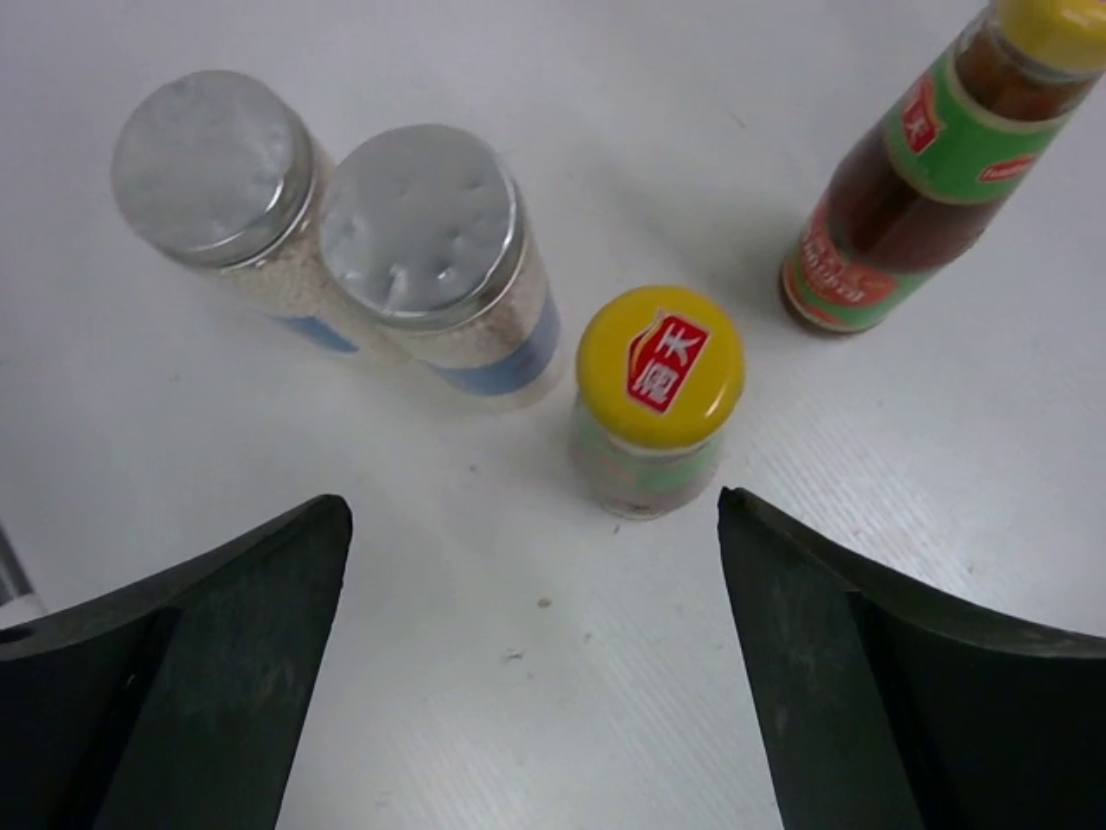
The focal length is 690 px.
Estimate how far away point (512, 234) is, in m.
0.185
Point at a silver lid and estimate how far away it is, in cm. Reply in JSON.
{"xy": [213, 165], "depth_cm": 19.5}
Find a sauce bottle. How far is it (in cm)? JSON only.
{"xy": [930, 173], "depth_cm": 19.0}
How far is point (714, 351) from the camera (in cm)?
13.1
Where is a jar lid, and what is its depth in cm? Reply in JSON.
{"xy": [662, 355], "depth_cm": 13.2}
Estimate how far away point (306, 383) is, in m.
0.340
